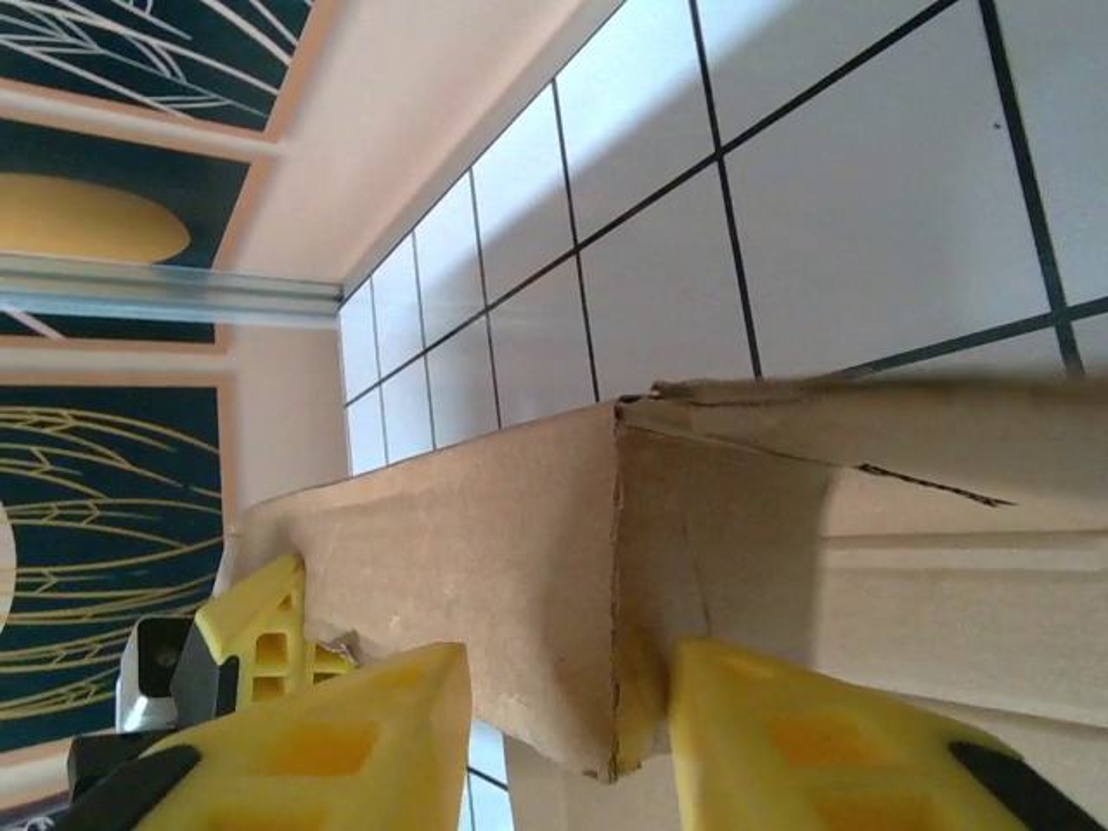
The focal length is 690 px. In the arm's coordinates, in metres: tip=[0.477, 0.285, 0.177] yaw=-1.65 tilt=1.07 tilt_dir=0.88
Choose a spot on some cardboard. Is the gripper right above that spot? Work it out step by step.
Cardboard: at (566, 544)
Where the gripper would land: (568, 675)
Gap right in the image ≈ -0.001 m
Gap up in the image ≈ 0.017 m
Image right, in the arm's axes = (cos(yaw), sin(yaw)) = (cos(-1.65), sin(-1.65)) = (-0.079, -0.997)
Image up, in the arm's axes = (-sin(yaw), cos(yaw)) = (0.997, -0.079)
Move = gap right × image right + gap up × image up = -0.001 × (-0.079, -0.997) + 0.017 × (0.997, -0.079) = (0.017, 0.000) m
Target = tip + move = (0.477, 0.285) + (0.017, 0.000) = (0.494, 0.285) m
Distance to move = √(0.017² + 0.000²) = 0.017 m
Lined up (within 0.02 m)? 0.017 < 0.02, so yes
